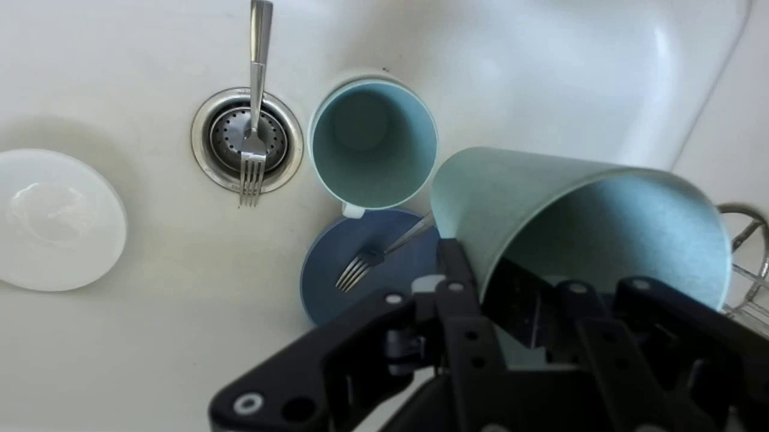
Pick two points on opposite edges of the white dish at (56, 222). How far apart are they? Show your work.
Physical span ≈ 13.7 cm
Edge pixels: (63, 154), (63, 290)
Span in the image = 290 - 154 = 136 px
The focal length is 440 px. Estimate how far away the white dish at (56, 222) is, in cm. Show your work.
Distance = focal length × physical span / span in the image = 440 × 13.7 / 136 = 44.3 cm
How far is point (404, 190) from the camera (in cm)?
32.7
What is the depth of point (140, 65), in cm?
41.7
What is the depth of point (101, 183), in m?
0.417
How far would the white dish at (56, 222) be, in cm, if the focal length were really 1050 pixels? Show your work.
Distance = focal length × physical span / span in the image = 1050 × 13.7 / 136 = 105.8 cm
